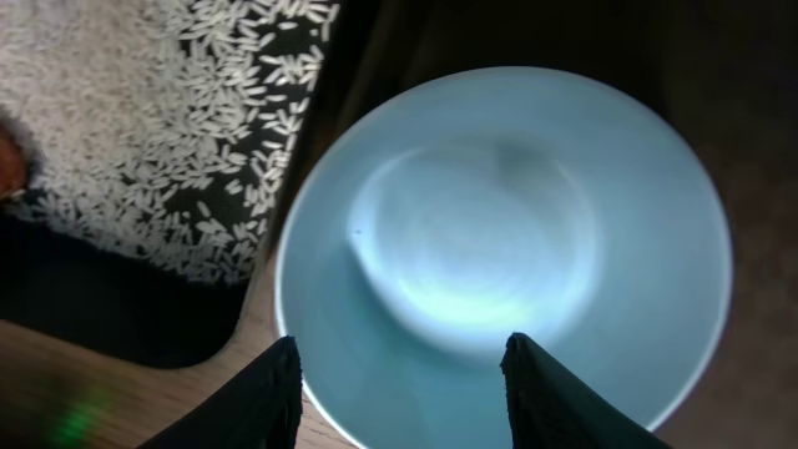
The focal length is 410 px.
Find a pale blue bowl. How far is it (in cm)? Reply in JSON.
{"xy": [505, 211], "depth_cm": 14.8}
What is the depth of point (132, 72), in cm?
14.0
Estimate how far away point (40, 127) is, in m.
0.144
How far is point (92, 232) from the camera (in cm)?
15.4
